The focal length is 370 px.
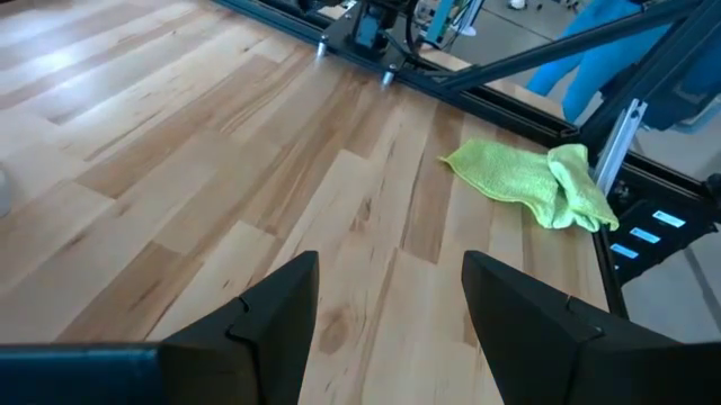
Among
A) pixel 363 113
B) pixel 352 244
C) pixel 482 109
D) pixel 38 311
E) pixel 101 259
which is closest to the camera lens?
pixel 38 311

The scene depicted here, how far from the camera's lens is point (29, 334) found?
0.706 feet

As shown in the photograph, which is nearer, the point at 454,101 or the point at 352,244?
the point at 352,244

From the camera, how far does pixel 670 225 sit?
1.843 ft

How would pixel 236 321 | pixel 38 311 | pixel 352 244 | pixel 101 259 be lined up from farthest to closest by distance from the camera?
pixel 352 244 → pixel 101 259 → pixel 38 311 → pixel 236 321

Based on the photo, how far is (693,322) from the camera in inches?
68.25

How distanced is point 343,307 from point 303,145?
0.624 ft

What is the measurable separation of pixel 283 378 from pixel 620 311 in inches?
16.23

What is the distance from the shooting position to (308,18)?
0.58 m

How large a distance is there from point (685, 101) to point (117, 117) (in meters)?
2.58

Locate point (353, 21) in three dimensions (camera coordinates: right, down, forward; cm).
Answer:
(-1.6, -28.9, 57.0)

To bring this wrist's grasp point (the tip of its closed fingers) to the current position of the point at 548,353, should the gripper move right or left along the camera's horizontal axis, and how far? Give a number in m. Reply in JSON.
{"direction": "right", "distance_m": 0.024}

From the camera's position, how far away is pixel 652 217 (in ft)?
1.85

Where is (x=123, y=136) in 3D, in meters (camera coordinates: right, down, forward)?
(-0.222, -0.064, 0.334)

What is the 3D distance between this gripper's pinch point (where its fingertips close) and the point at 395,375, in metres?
0.19

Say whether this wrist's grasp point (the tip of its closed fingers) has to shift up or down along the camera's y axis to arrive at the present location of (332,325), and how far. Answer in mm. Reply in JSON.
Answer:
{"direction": "down", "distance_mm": 71}

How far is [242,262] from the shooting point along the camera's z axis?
11.29 inches

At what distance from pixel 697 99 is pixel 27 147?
268.3 centimetres

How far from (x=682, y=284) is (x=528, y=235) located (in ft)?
7.05

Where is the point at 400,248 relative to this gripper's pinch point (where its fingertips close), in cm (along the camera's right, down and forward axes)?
(2.5, 2.1, 23.3)

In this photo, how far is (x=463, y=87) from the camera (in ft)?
1.77

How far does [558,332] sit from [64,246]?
0.31 metres

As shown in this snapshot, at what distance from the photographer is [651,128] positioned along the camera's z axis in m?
2.03

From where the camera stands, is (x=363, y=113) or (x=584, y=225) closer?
(x=584, y=225)

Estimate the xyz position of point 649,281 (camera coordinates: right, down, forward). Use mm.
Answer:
(1464, 389, 1844)

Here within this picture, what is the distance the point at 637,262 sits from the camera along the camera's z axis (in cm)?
61.8
